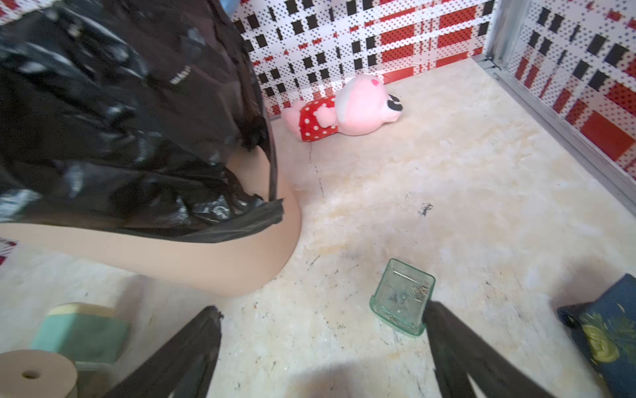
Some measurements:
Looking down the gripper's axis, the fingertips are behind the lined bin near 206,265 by 11.8 centimetres.
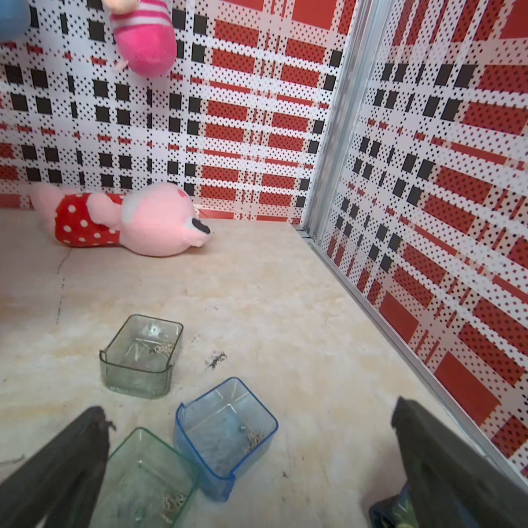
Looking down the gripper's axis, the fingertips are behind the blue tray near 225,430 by 8.6 centimetres.
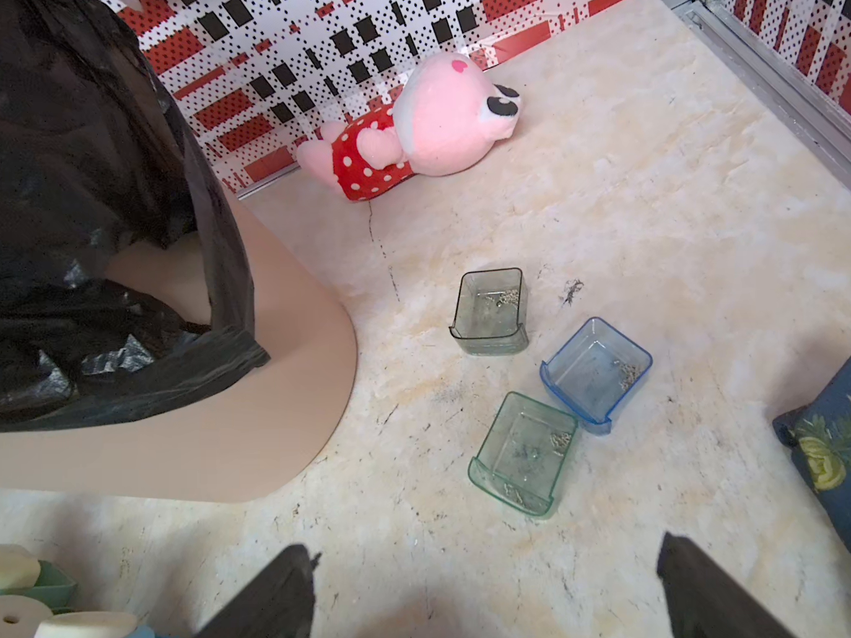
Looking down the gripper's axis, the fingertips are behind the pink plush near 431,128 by 33.2 centimetres.
